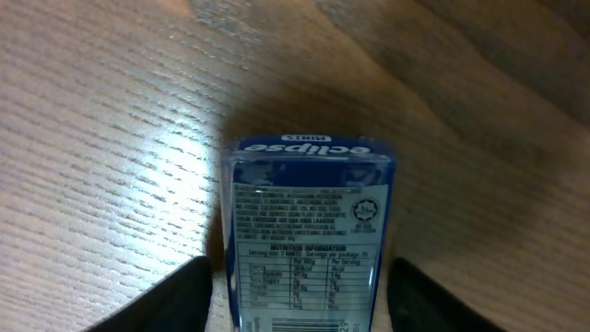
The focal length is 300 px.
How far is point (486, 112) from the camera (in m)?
0.08
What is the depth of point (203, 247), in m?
0.10
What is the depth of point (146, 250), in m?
0.10
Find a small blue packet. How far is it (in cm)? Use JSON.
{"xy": [306, 185], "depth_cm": 6.7}
